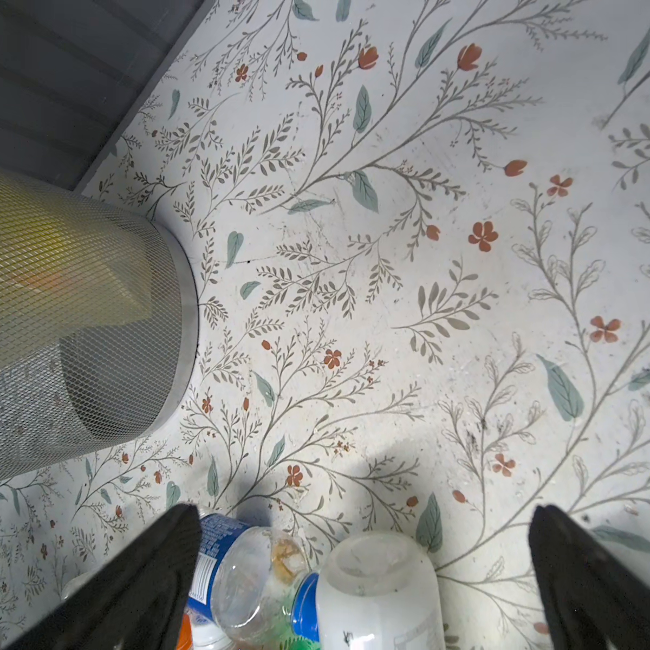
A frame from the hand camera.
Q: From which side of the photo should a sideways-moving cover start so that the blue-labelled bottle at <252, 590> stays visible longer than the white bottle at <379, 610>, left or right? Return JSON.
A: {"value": "right"}
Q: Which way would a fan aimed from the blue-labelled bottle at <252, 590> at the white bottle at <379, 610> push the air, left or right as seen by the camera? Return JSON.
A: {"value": "right"}
